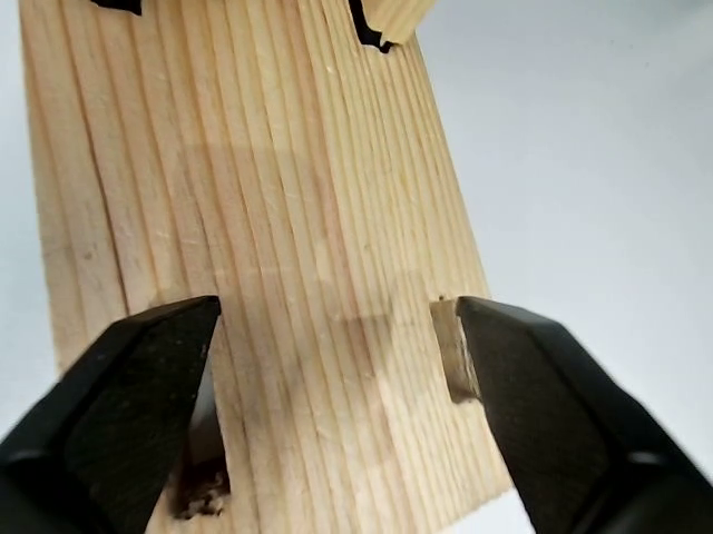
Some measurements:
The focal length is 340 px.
Estimate how far from the lens pixel (212,363) is. No need to be exact.
Answer:
4 in
Which sits closer to the camera, pixel (378,361) or pixel (125,369), in this frame?
Answer:
pixel (125,369)
How far do you reckon pixel (326,60) is from pixel (378,361)? No need to be exact.
Answer:
5 in
